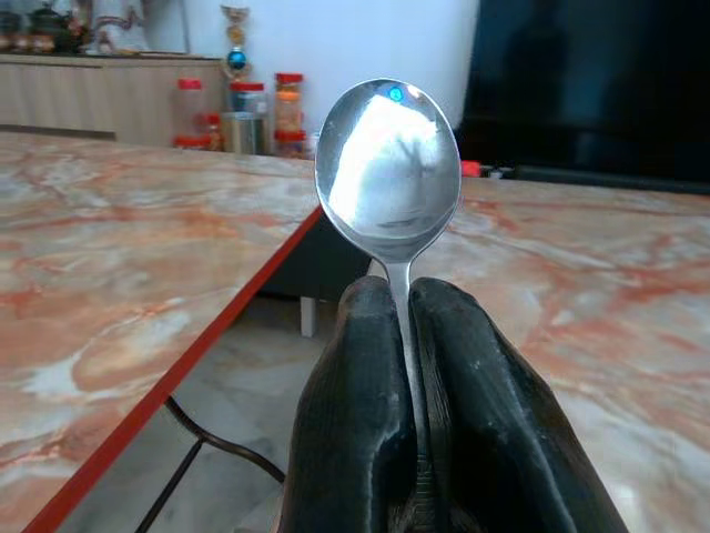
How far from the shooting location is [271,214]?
1.866 ft

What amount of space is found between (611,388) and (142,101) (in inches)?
48.16

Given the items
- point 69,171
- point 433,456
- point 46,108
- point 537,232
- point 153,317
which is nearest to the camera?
point 433,456

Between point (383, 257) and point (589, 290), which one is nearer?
point (383, 257)

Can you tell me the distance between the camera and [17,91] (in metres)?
1.091

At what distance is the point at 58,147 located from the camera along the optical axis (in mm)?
864

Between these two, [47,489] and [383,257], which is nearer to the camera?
[383,257]

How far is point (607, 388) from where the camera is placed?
0.285 metres

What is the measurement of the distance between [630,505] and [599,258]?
33.1 centimetres

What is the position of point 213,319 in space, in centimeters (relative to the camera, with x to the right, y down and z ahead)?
(-10.7, 4.1, 34.2)

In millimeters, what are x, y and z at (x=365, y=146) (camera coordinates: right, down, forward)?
(3, -33, 123)

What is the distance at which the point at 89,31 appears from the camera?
4.214 ft

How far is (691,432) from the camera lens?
0.252 m

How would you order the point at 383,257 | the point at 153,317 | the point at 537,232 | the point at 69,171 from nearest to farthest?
the point at 383,257, the point at 153,317, the point at 537,232, the point at 69,171

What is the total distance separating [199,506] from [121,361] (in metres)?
0.837

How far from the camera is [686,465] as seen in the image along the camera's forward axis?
23.1 cm

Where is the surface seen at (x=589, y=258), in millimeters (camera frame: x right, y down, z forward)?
(255, -8, 484)

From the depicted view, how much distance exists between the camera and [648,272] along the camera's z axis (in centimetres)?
45.3

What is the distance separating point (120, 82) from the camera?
1.064m

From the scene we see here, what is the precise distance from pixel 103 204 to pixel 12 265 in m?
0.184

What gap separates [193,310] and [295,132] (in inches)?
44.67

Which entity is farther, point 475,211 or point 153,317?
point 475,211

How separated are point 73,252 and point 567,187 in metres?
0.804
